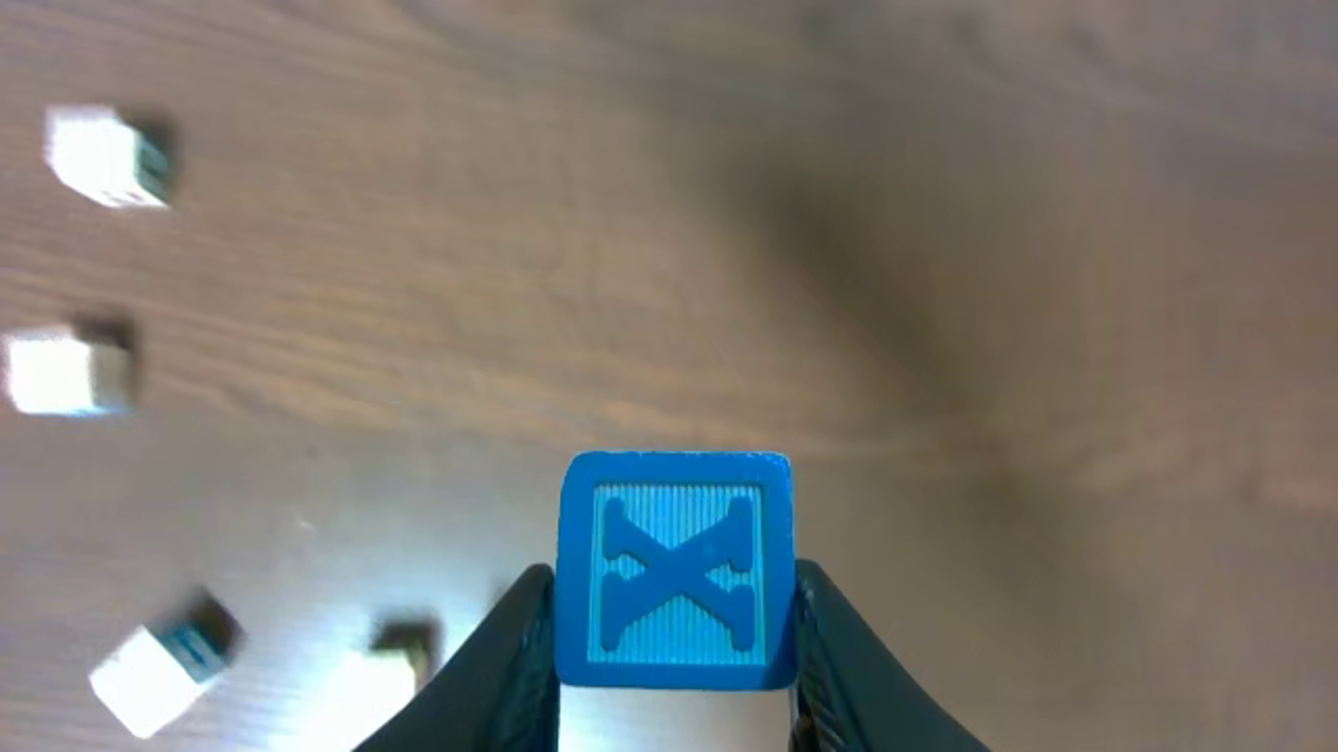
To grasp the blue-topped block, the gripper must open about 3.0 centimeters.
